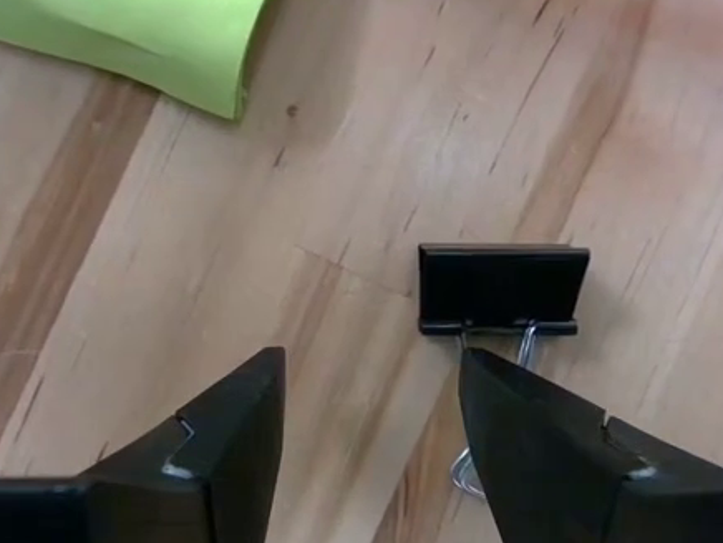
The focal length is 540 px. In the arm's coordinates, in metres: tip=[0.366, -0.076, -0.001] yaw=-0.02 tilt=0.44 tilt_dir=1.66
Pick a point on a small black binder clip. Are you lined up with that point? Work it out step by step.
Small black binder clip: at (504, 289)
Spot straight below the gripper: (381, 371)
Gap right in the image ~ 0.025 m
Gap up in the image ~ 0.016 m
Image right, in the arm's axes = (cos(yaw), sin(yaw)) = (cos(-0.02), sin(-0.02)) = (1.000, -0.020)
Image up, in the arm's axes = (-sin(yaw), cos(yaw)) = (0.020, 1.000)
Move = gap right * image right + gap up * image up = 0.025 * (1.000, -0.020) + 0.016 * (0.020, 1.000) = (0.025, 0.015) m
Goal = tip + move = (0.366, -0.076) + (0.025, 0.015) = (0.391, -0.061) m
Distance to move = sqrt(0.025**2 + 0.015**2) = 0.029 m
Lined up (within 0.02 m)? 0.029 >= 0.02, so no
